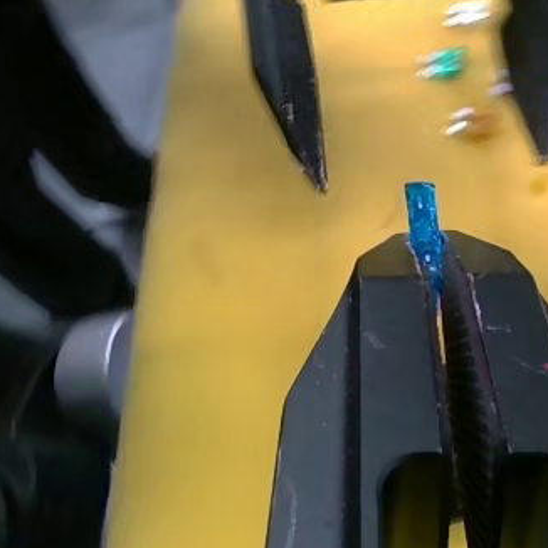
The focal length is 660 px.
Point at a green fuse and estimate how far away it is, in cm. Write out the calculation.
Pixel: (444, 66)
Edges: (422, 63), (464, 63)
Size in the image = 464 − 422 = 42 px
Physical size ≈ 2.1 cm
Distance = focal length × physical size ÷ size in the image = 660 × 2.1 ÷ 42 = 33.0 cm
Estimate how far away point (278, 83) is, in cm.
17.5
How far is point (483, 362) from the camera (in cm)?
6.8
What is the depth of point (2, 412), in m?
0.389
